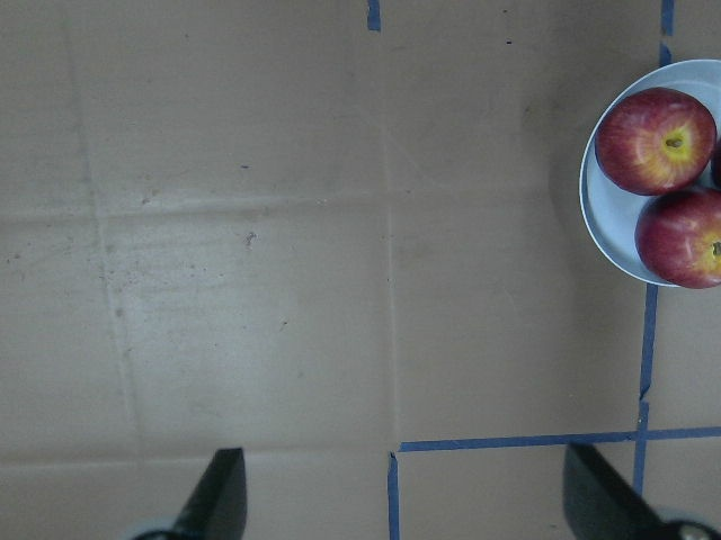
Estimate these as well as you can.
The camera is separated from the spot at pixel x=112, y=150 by 0.433 meters.
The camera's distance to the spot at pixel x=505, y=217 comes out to 0.445 meters.
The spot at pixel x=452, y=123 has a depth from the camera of 0.429 meters.
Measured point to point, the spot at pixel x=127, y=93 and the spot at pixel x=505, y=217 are 0.328 meters apart.
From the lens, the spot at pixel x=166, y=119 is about 0.428 meters away.
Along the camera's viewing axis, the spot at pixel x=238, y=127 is 0.430 meters out.
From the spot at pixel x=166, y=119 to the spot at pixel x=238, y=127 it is 0.059 meters.
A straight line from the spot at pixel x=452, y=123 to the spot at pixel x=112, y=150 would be 0.282 meters long.
